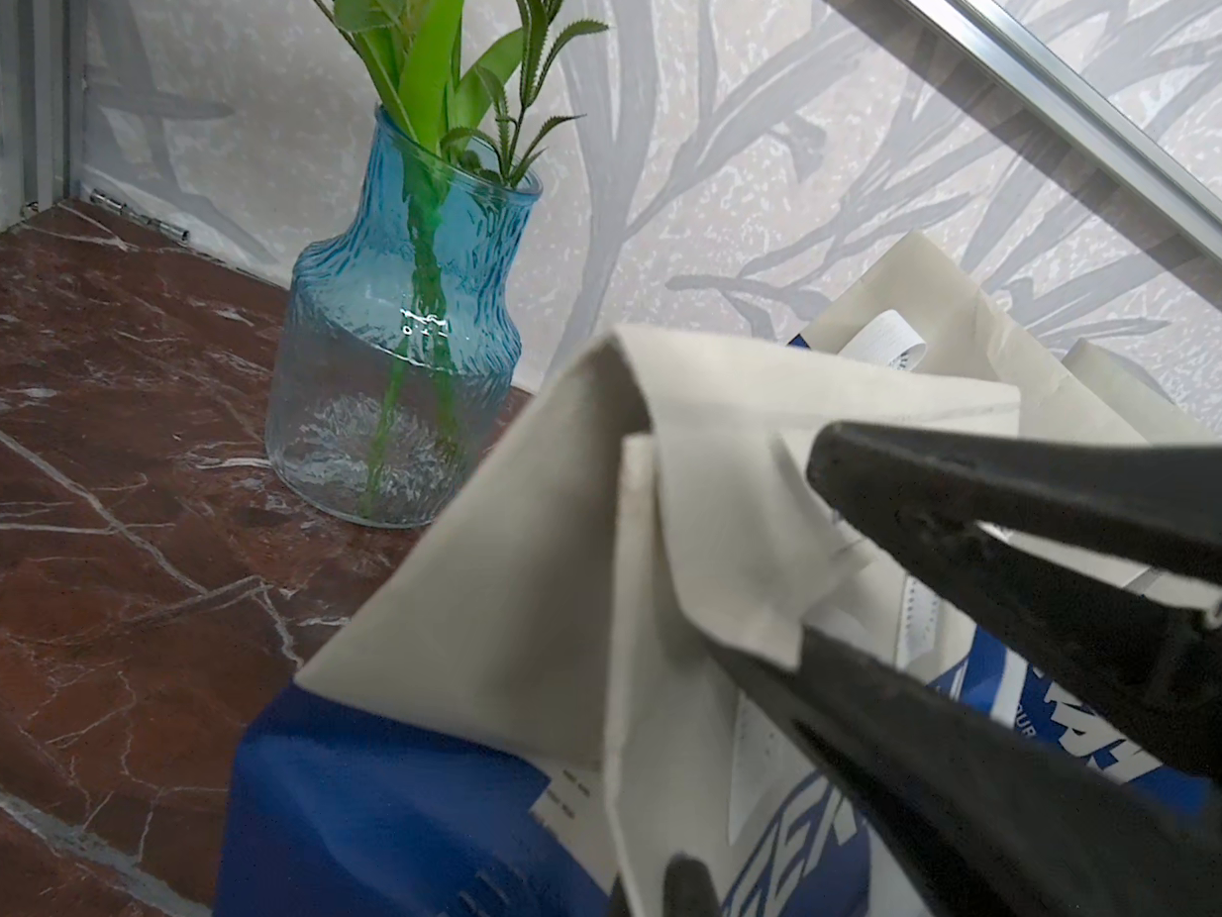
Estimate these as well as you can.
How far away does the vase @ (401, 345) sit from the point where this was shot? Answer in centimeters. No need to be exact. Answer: 34 cm
